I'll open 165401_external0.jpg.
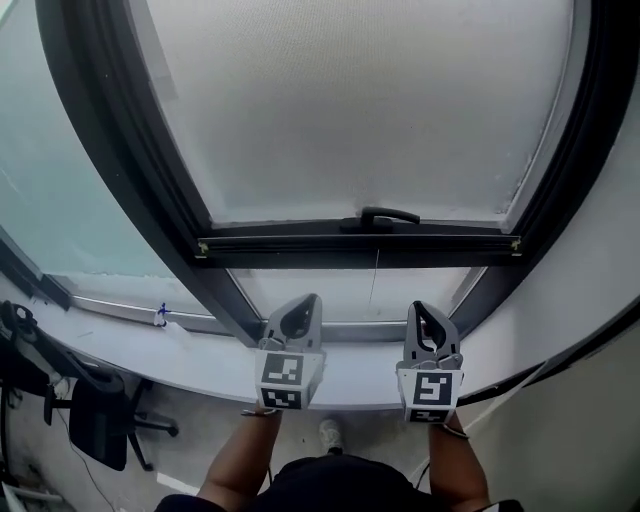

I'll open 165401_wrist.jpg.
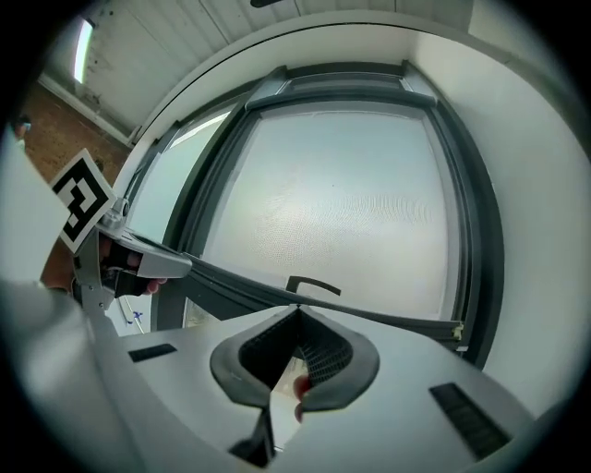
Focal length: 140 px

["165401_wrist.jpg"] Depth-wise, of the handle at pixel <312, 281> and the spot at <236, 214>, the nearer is the handle at pixel <312, 281>.
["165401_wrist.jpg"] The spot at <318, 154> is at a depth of 43.7 cm.
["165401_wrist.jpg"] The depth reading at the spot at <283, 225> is 39.8 cm.
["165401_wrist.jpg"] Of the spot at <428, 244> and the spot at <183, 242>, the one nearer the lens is the spot at <428, 244>.
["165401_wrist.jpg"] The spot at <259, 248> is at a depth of 39.9 cm.
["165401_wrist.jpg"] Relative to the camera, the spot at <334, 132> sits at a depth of 44.9 cm.
